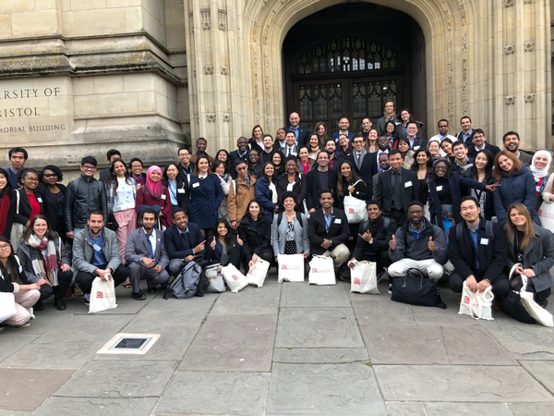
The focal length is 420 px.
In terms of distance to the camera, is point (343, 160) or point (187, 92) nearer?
point (343, 160)

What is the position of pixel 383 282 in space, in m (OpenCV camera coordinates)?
(1.62, 1.13, 6.36)

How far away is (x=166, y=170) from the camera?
6.95 metres

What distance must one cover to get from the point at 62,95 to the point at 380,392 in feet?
28.5

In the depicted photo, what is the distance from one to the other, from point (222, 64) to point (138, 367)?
23.6 feet

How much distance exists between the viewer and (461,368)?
3557mm

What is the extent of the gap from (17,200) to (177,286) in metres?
2.45

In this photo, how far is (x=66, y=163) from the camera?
28.7ft

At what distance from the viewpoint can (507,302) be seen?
4727 mm

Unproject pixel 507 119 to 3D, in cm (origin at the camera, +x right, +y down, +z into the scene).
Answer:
(488, -187, 888)

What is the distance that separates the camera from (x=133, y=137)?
8.83 meters

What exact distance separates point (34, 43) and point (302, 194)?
6692 mm

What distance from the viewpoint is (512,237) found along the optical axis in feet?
16.2

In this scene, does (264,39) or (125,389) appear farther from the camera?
(264,39)

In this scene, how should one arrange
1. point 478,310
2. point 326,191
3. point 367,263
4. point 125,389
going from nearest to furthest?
point 125,389
point 478,310
point 367,263
point 326,191

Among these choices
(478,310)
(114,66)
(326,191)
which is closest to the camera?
(478,310)

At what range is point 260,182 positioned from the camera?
7.14 metres

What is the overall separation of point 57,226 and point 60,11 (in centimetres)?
538

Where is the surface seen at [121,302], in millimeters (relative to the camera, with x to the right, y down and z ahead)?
(-2092, 1272, 5641)

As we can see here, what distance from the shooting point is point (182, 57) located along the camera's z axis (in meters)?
10.1

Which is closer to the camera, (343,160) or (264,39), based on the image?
(343,160)

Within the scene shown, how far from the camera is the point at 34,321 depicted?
5043 millimetres

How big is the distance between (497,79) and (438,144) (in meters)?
3.11
